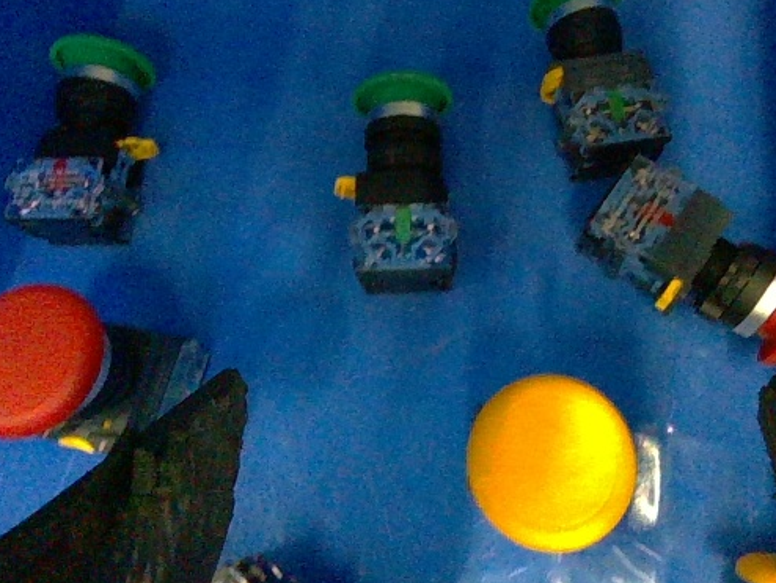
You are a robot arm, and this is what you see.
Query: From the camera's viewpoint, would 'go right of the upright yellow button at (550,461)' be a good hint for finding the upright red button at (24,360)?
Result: no
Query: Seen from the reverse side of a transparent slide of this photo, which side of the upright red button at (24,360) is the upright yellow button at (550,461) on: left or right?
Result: left
